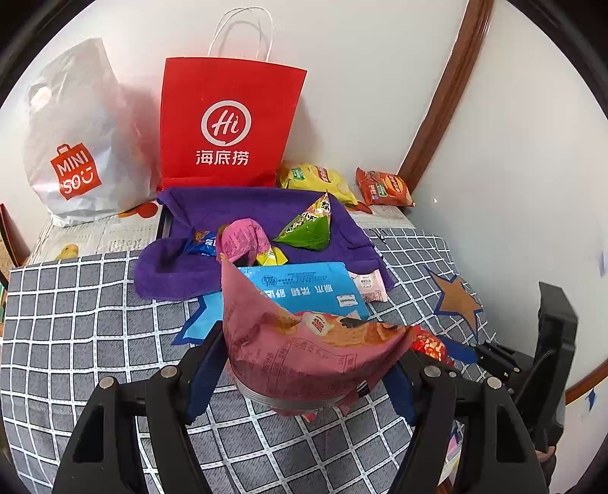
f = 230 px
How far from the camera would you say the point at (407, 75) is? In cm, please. Around 42.1 cm.
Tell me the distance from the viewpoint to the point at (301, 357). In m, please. 0.081 m, roughly.
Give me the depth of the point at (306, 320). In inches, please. The depth is 3.7 in.
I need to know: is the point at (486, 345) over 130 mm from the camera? yes
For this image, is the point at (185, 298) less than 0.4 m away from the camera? yes
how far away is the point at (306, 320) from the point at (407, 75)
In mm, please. The distance is about 681 mm.
